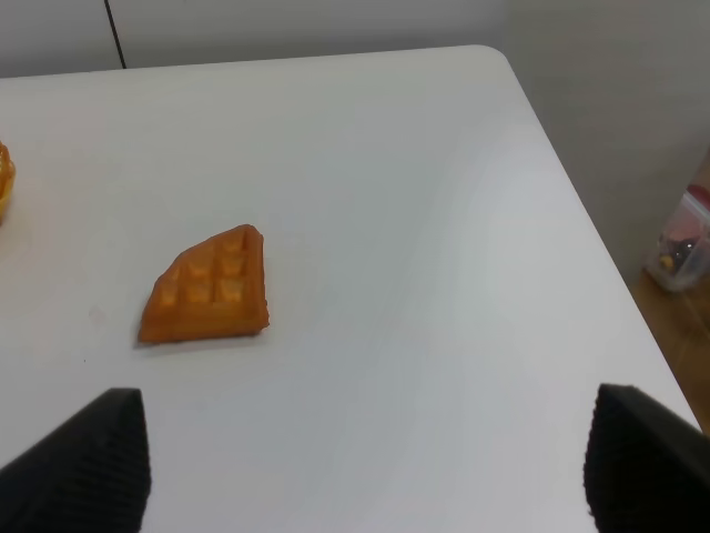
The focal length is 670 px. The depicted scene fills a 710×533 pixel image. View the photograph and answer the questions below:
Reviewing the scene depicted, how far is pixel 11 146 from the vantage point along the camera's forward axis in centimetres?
58.8

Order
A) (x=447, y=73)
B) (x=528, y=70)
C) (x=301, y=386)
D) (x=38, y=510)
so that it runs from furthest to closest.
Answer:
(x=528, y=70), (x=447, y=73), (x=301, y=386), (x=38, y=510)

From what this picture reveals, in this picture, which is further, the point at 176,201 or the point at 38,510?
the point at 176,201

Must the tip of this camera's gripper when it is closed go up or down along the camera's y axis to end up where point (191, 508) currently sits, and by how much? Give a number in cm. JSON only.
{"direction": "down", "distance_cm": 10.5}

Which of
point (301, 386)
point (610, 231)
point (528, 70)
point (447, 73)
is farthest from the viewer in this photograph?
point (610, 231)

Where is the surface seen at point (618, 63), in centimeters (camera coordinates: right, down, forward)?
(32.6, -25.4, 85.2)

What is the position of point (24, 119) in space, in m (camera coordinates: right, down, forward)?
(-0.298, -0.133, 0.613)

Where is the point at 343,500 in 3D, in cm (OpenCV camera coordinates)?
(-0.8, 13.3, 38.9)

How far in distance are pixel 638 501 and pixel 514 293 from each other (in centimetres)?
40.1

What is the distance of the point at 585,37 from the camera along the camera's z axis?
81.0 cm

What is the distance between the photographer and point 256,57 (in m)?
0.71

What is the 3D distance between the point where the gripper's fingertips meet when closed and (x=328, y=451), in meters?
0.30

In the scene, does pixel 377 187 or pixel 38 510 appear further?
pixel 377 187

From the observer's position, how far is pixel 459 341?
1.535 ft

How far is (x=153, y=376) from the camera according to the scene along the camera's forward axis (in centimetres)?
44.1

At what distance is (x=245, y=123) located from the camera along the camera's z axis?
2.038 feet

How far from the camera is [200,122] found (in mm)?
620

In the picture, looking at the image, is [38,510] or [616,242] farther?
[616,242]

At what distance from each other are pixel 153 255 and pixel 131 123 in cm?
16.6

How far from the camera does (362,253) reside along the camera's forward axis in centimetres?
52.0

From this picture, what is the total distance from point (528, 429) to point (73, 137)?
45.1cm

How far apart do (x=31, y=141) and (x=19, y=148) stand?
0.01 m

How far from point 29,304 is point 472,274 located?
1.044ft

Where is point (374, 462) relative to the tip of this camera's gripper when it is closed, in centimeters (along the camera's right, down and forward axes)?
(0.8, 8.7, 28.5)

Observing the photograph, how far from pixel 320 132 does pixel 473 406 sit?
0.30 metres

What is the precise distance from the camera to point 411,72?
2.249 ft

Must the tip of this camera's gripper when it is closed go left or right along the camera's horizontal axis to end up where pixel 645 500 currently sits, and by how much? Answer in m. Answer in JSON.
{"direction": "right", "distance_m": 0.041}
